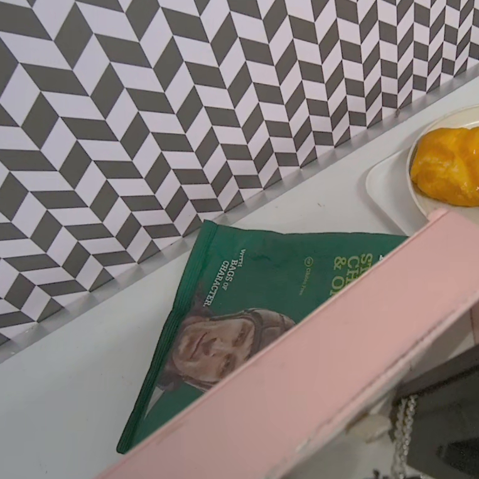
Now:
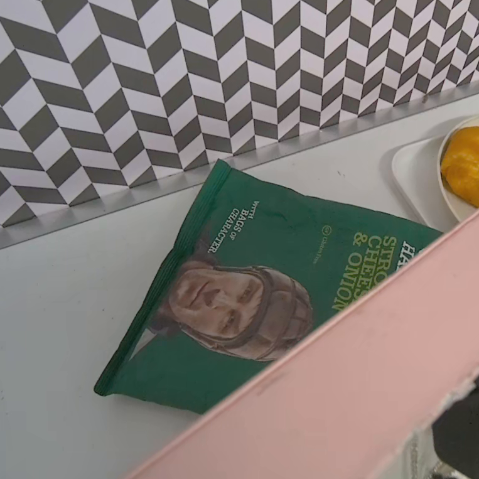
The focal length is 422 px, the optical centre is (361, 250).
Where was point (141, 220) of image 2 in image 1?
[148, 289]
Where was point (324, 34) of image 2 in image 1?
[276, 83]
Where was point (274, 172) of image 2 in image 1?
[259, 218]
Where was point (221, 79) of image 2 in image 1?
[193, 148]
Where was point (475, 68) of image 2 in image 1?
[438, 72]
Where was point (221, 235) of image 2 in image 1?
[214, 288]
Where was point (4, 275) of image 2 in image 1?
[41, 363]
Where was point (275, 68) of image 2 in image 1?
[240, 125]
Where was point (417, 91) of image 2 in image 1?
[385, 109]
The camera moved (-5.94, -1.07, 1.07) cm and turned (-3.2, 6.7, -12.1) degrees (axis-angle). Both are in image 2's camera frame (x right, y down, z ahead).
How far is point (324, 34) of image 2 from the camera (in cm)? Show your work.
Match in image 1: (276, 83)
Lens distortion: small, but non-square pixels can throw off triangulation
Depth ≈ 37.2 cm
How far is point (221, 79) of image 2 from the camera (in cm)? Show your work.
Match in image 1: (193, 148)
Lens distortion: small, but non-square pixels can throw off triangulation
Depth ≈ 35.3 cm
